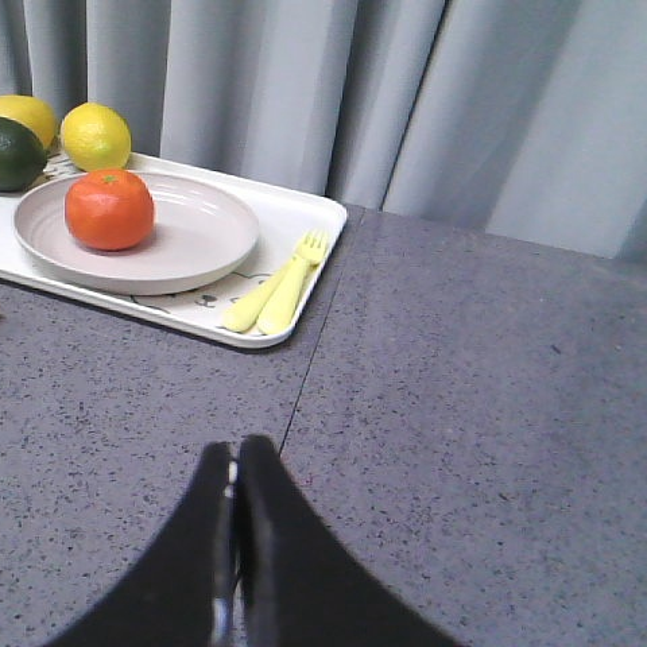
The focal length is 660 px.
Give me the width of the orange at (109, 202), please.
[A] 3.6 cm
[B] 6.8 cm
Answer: B
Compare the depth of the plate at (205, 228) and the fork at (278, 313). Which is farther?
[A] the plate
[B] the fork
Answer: A
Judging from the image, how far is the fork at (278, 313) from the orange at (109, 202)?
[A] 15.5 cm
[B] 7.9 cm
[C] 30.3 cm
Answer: A
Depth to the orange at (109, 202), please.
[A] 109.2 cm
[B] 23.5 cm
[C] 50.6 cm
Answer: C
